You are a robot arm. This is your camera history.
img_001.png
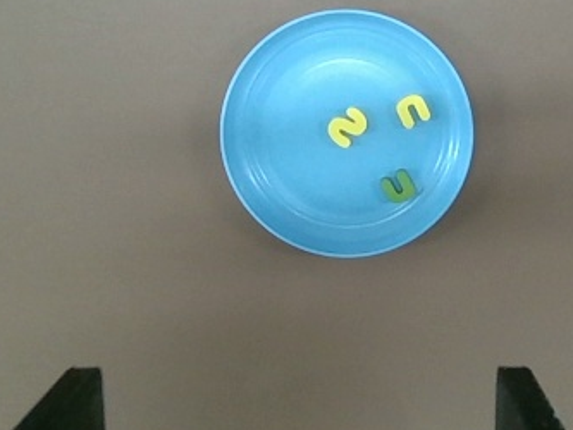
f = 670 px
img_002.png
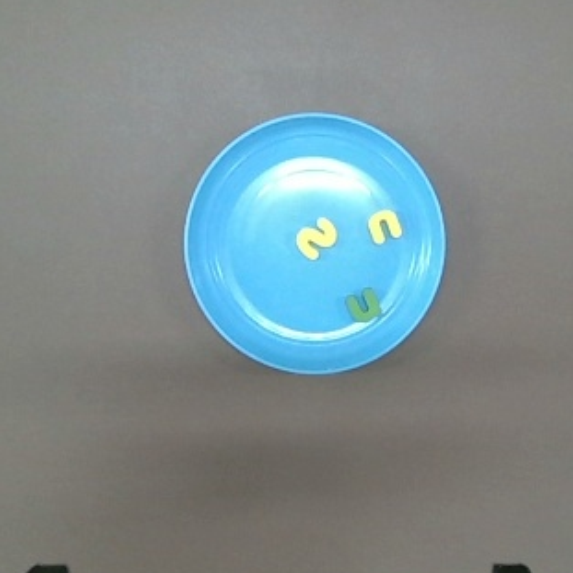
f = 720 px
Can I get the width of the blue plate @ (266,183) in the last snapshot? Approx. 0.199 meters
